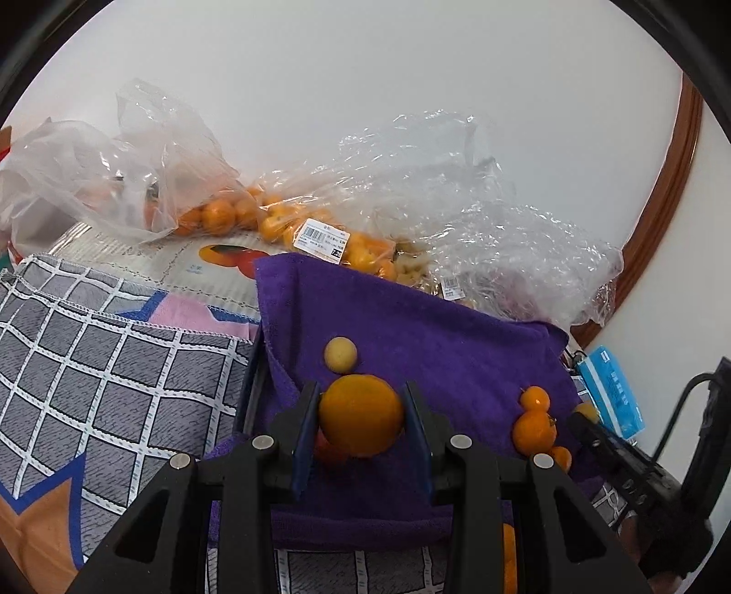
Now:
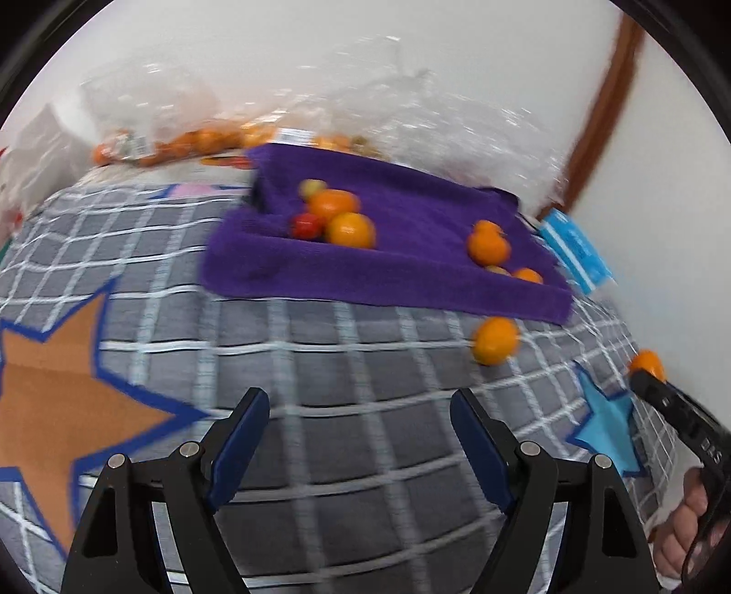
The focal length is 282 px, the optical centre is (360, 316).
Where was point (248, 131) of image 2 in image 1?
[268, 213]
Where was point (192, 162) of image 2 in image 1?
[190, 251]
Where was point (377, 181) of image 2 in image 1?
[419, 321]
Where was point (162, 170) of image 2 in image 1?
[152, 256]
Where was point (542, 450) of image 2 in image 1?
on the gripper
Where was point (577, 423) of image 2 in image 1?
out of view
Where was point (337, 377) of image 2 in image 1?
out of view
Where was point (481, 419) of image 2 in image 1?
on the gripper
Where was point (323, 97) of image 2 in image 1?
[367, 183]
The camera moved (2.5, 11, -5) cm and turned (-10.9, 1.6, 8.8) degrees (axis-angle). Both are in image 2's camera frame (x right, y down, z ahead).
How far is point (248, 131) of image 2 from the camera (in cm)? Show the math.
Match in image 1: (268, 213)
Lens distortion: too large to triangulate
Depth: about 31.2 cm
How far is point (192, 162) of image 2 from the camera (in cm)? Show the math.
Match in image 1: (190, 251)
Lens distortion: too large to triangulate
Depth: about 26.4 cm
